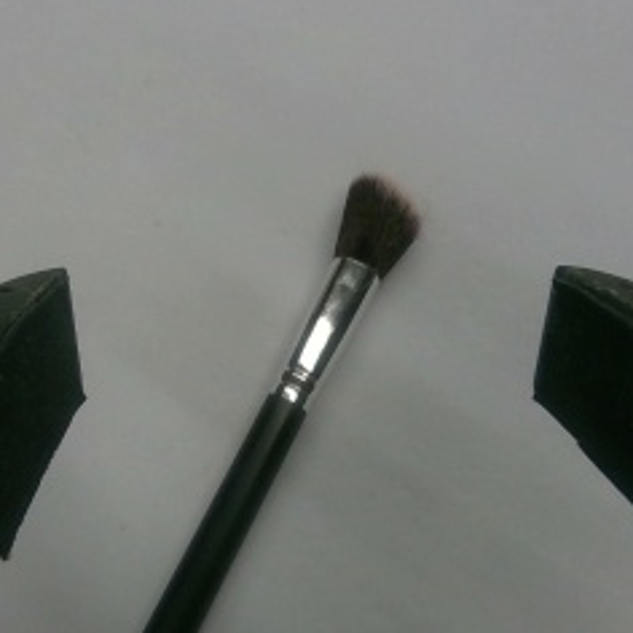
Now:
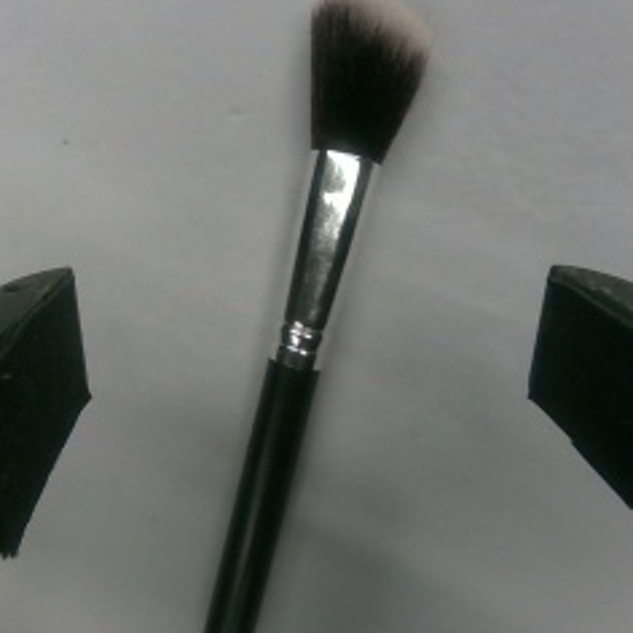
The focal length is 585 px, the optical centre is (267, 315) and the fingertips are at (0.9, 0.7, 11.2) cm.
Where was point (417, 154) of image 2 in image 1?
[404, 287]
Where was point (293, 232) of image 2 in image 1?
[308, 309]
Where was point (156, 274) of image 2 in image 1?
[194, 317]
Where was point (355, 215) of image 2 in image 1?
[357, 304]
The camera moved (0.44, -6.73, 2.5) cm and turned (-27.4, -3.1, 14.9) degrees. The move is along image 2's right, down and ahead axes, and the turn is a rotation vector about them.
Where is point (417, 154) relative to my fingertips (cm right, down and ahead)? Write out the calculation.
Same point in image 1: (404, 287)
Lens distortion: small
Without the rotation = (404, 287) rotated by (27.4, 3.1, -14.9) degrees = (410, -74)
Disparity in y = -74 − 154 = -228 px
Pixels from centre = -74 − 315 = -389 px
Depth = (focal length × move down − pixels from centre × move ahead) ÷ disparity = (585 × (-6.73) − (-389) × 2.5) ÷ (-228) = (-3937.05 − (-972.5)) ÷ (-228) = -2964.55 ÷ (-228) = 13.0 cm
Right of the camera = (x − centre x) × depth ÷ focal length = (417 − 267) × 13.0 ÷ 585 = 3.3 cm
Down from the camera = (y − centre y) × depth ÷ focal length = (154 − 315) × 13.0 ÷ 585 = -3.6 cm
Offset = (right, down, depth) − fingertips = (3.3, -3.6, 13.0) − (0.9, 0.7, 11.2) = (2.4, -4.3, 1.8) cm
If I closed now, would that point be between the fingertips? no
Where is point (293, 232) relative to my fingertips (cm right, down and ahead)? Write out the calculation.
Same point in image 1: (308, 309)
Lens distortion: small
Without the rotation = (308, 309) rotated by (27.4, 3.1, -14.9) degrees = (304, -11)
Disparity in y = -11 − 232 = -243 px
Pixels from centre = -11 − 315 = -326 px
Depth = (focal length × move down − pixels from centre × move ahead) ÷ disparity = (585 × (-6.73) − (-326) × 2.5) ÷ (-243) = (-3937.05 − (-815)) ÷ (-243) = -3122.05 ÷ (-243) = 12.8 cm
Right of the camera = (x − centre x) × depth ÷ focal length = (293 − 267) × 12.8 ÷ 585 = 0.6 cm
Down from the camera = (y − centre y) × depth ÷ focal length = (232 − 315) × 12.8 ÷ 585 = -1.8 cm
Offset = (right, down, depth) − fingertips = (0.6, -1.8, 12.8) − (0.9, 0.7, 11.2) = (-0.3, -2.5, 1.6) cm
If I closed now, would that point be between the fingertips? no
